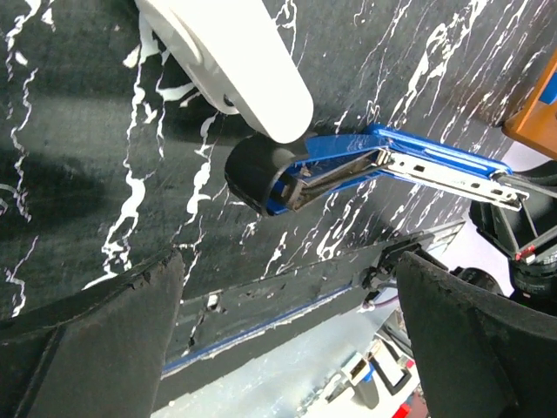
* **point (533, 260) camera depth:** 33.4 centimetres
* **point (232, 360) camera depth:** 34.8 centimetres
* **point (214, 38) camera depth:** 10.8 centimetres
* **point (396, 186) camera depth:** 37.9 centimetres
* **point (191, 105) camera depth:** 15.5 centimetres
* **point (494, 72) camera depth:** 38.6 centimetres
